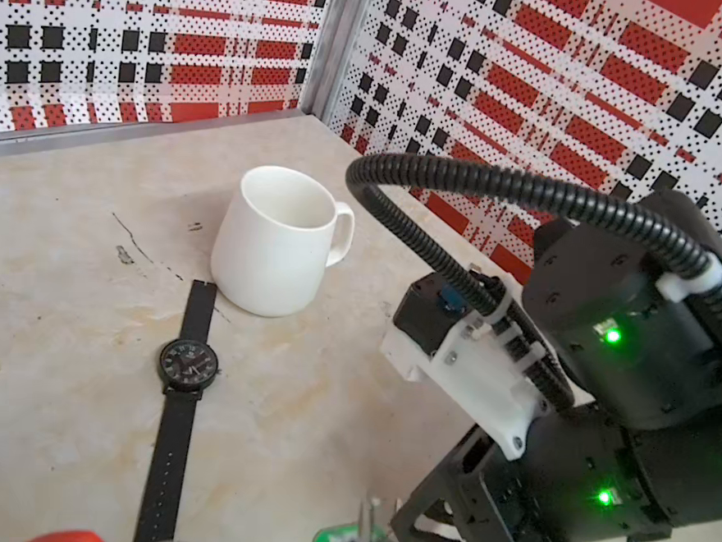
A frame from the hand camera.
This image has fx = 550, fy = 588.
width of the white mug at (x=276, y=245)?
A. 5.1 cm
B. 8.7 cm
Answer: B
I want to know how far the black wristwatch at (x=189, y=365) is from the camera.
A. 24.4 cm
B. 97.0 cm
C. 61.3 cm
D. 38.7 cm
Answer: D
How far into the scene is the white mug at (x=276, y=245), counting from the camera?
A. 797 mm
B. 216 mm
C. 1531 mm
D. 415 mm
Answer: D
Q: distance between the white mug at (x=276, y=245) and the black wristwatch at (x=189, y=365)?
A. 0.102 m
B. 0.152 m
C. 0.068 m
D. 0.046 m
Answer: A
